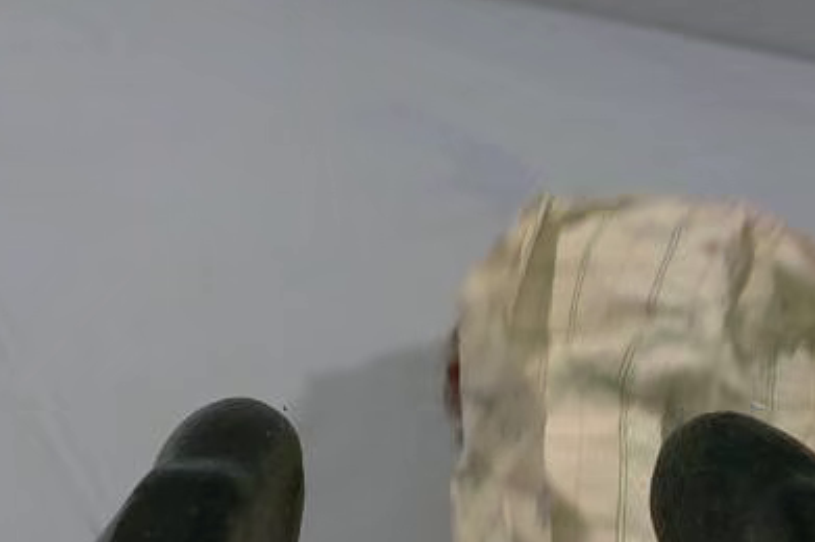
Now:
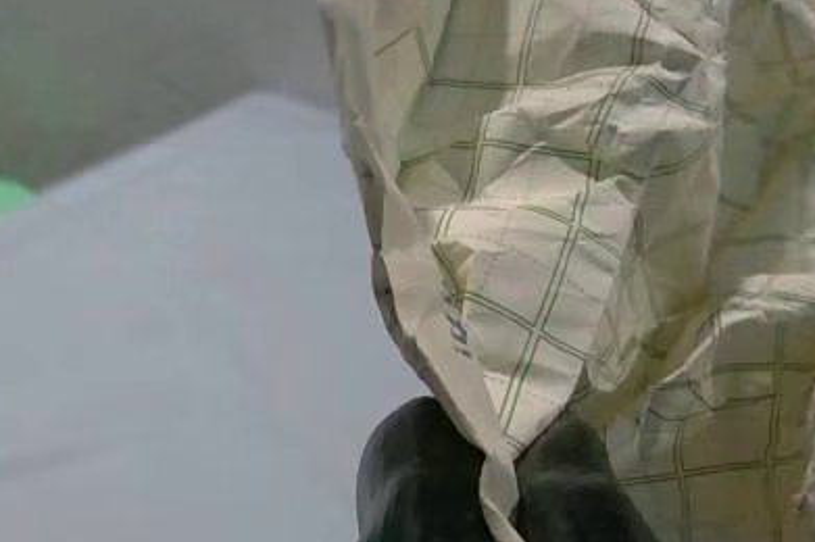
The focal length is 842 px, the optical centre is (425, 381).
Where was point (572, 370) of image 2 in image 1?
moved
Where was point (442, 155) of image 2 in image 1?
moved
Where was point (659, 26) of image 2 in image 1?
moved
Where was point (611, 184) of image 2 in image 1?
moved
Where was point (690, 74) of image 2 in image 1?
moved
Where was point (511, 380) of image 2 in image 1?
moved
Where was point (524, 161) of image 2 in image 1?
moved
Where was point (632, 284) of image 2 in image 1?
moved
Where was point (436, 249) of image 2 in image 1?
moved
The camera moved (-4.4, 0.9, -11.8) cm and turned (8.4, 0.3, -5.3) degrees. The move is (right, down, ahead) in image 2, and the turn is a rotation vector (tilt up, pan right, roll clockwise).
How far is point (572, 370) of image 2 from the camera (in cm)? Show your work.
Match in image 1: it moved, so can't triangulate
Estimated depth ≈ 9.5 cm
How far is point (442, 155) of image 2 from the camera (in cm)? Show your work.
Match in image 1: it moved, so can't triangulate
Estimated depth ≈ 11.4 cm
